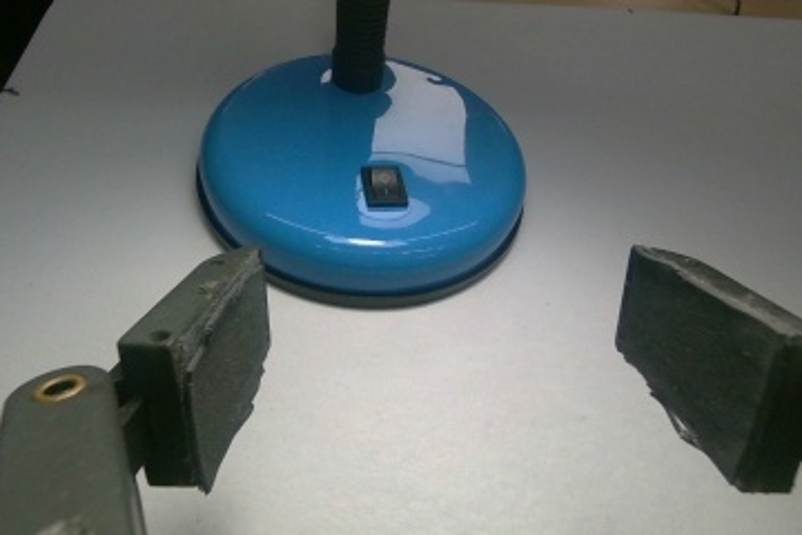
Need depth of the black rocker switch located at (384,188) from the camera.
18 centimeters

